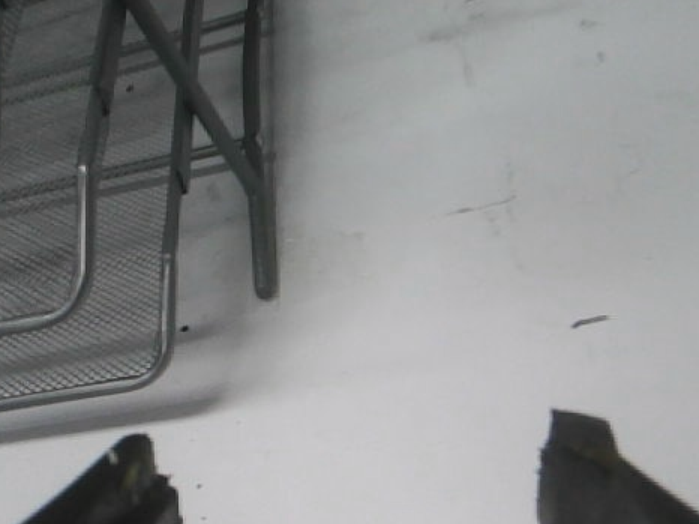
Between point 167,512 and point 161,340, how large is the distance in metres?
0.214

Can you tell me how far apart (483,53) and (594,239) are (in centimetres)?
13.2

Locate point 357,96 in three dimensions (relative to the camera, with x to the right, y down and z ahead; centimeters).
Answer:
(0.5, -9.4, 42.2)

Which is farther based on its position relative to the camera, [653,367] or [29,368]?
[29,368]

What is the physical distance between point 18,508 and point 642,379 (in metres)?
0.299

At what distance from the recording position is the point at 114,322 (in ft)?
1.302

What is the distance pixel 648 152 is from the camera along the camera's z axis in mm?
347

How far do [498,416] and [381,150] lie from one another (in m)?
0.159

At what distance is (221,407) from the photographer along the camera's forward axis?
0.355 metres

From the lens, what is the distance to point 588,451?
0.325 ft

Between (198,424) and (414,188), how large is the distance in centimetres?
15.9

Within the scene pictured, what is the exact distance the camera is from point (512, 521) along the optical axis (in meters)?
0.289

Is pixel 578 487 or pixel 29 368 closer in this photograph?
pixel 578 487

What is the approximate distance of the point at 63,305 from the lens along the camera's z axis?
0.276 meters

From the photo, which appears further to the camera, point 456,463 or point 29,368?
point 29,368

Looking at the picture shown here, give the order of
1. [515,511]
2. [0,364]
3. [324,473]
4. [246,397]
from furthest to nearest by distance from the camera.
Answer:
[0,364], [246,397], [324,473], [515,511]

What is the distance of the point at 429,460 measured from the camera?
0.311m

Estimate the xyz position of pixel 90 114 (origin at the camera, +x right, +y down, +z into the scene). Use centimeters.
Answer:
(-9.9, -5.6, 28.2)

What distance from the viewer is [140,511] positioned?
0.100 m

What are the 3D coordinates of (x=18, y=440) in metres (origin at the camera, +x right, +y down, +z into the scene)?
(-0.173, 0.093, 0.384)

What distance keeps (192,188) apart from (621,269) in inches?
9.38

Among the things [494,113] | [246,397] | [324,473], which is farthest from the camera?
[494,113]

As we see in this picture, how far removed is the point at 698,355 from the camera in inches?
11.68
